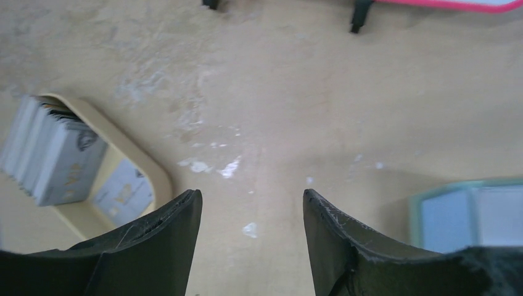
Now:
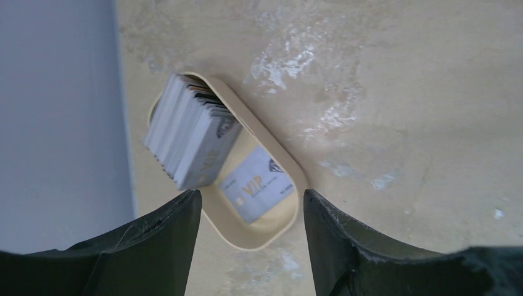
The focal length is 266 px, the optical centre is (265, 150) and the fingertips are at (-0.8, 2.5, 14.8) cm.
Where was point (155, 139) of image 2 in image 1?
[11, 159]
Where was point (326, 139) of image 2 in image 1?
[182, 142]
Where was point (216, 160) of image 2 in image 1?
[83, 174]
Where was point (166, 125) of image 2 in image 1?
[21, 144]
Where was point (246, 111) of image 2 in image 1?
[109, 126]
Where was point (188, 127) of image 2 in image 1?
[44, 143]
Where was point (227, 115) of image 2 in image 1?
[87, 129]
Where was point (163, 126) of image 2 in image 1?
[19, 145]
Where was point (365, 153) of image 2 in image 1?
[213, 149]
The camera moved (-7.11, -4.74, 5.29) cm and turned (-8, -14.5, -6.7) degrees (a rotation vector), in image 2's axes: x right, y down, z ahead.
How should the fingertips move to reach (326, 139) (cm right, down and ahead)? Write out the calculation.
Same point in image 1: (182, 142)
Lens distortion: small
Corrected for the turn = (182, 142) rotated by (8, 14.5, 6.7) degrees = (255, 100)
Parallax in x = 255 - 326 = -71 px
Pixels from centre = 255 - 265 = -10 px
Depth = (focal length * move right - pixels from centre * move ahead) / parallax = (266 * (-7.11) - (-10) * 5.29) / (-71) = (-1891.26 - (-52.9)) / (-71) = -1838.36 / (-71) = 25.9 cm
Right of the camera = (x - centre x) * depth / focal length = (326 - 265) * 25.9 / 266 = 5.9 cm
Down from the camera = (y - centre y) * depth / focal length = (139 - 150) * 25.9 / 266 = -1.1 cm
From the fingertips = (right, down, depth) - fingertips = (5.9, -1.1, 25.9) - (-0.8, 2.5, 14.8) = (6.7, -3.6, 11.1) cm
Between the fingers? no
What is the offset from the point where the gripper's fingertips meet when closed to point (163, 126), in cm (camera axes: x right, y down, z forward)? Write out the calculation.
Same point in image 1: (19, 145)
Lens distortion: too large to triangulate
Depth by eye ≈ 26.0 cm
Right of the camera = (x - centre x) * depth / focal length = (163 - 265) * 26.0 / 266 = -10.0 cm
Down from the camera = (y - centre y) * depth / focal length = (126 - 150) * 26.0 / 266 = -2.3 cm
From the fingertips = (right, down, depth) - fingertips = (-10.0, -2.3, 26.0) - (-0.8, 2.5, 14.8) = (-9.2, -4.8, 11.2) cm
Between the fingers? no
